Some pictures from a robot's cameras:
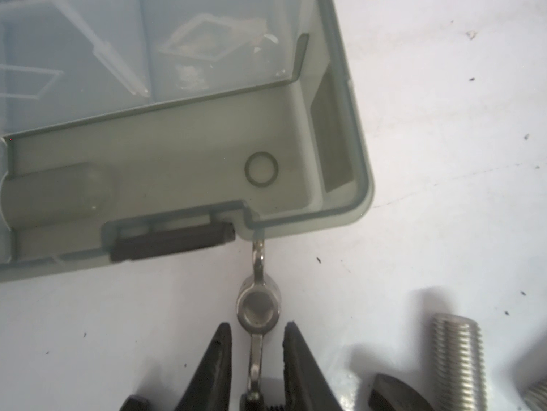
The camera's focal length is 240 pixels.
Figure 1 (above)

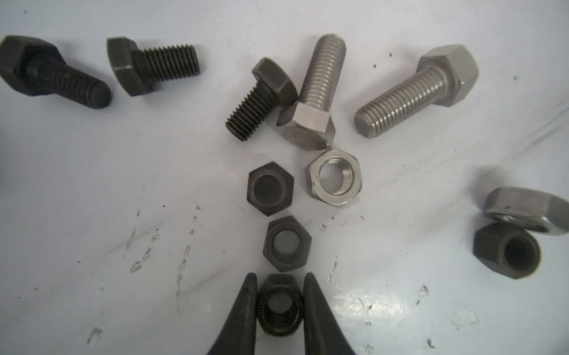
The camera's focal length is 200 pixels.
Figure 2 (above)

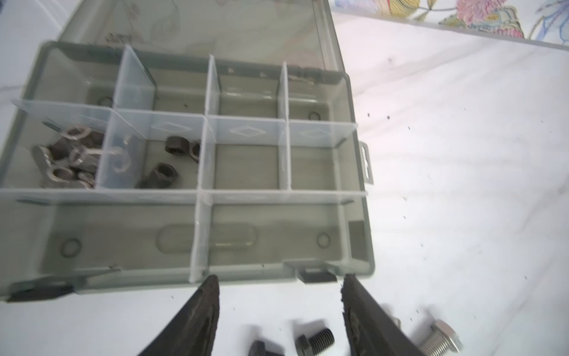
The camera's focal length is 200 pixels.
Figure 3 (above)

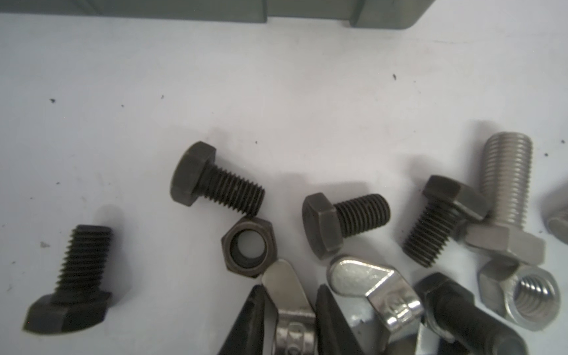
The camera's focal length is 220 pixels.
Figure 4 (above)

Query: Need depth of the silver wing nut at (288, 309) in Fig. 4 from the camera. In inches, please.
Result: I'd estimate 3.5 inches.
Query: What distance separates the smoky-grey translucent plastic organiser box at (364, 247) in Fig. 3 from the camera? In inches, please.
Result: 7.3 inches or so.
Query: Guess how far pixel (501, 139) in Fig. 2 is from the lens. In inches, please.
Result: Looks like 4.2 inches.
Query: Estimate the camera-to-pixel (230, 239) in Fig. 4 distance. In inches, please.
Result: Its depth is about 3.5 inches.
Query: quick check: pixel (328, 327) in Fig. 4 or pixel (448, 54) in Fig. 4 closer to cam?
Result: Pixel (328, 327) in Fig. 4 is closer.
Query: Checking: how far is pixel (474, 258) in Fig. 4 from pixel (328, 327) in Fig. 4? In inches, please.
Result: I get 3.1 inches.
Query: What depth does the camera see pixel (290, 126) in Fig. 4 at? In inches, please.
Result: Its depth is about 4.1 inches.
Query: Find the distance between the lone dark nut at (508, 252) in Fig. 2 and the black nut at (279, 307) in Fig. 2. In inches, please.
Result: Approximately 4.3 inches.
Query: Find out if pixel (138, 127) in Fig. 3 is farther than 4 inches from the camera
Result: yes
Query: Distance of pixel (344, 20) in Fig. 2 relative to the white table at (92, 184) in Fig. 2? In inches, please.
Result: The distance is about 6.0 inches.
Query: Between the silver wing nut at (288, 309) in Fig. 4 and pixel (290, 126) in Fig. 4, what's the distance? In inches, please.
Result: Looks like 2.8 inches.
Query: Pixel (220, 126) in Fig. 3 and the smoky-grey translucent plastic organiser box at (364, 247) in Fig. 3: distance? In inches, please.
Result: Roughly 6.7 inches in a straight line.
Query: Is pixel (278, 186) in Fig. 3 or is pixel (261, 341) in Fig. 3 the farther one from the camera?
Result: The farther one is pixel (278, 186) in Fig. 3.
